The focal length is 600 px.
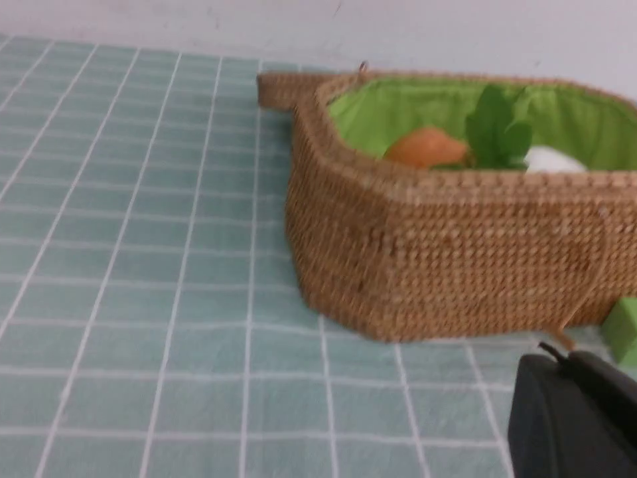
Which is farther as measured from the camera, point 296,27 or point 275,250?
point 296,27

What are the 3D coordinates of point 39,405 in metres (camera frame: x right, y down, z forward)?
(-0.148, 0.089, 0.321)

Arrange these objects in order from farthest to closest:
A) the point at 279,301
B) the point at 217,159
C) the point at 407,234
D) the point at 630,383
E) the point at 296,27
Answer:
1. the point at 296,27
2. the point at 217,159
3. the point at 279,301
4. the point at 407,234
5. the point at 630,383

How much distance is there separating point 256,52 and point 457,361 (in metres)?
0.529

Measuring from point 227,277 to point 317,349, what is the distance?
0.088 m

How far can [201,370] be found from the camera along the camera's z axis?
353 millimetres

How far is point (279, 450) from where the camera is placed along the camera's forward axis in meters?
0.318

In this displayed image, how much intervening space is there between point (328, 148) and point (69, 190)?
0.240 meters

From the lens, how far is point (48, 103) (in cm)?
59.0

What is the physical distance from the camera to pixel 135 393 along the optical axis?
335 mm

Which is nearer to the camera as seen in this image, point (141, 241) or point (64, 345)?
point (64, 345)

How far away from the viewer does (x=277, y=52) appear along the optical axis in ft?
2.543

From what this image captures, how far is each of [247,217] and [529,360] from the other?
38.6 centimetres

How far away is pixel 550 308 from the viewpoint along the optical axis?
1.320 feet

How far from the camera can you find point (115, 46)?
0.725 m

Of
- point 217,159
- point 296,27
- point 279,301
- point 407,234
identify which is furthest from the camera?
point 296,27

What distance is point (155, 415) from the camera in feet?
1.065

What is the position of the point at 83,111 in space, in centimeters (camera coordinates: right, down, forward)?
(-22.7, -12.4, 58.7)

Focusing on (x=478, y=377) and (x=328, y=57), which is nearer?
(x=478, y=377)

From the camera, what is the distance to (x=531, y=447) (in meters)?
0.101

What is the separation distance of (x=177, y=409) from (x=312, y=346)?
0.305ft

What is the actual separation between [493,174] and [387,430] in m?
0.156

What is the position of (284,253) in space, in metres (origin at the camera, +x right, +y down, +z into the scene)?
(-0.025, 0.011, 0.450)
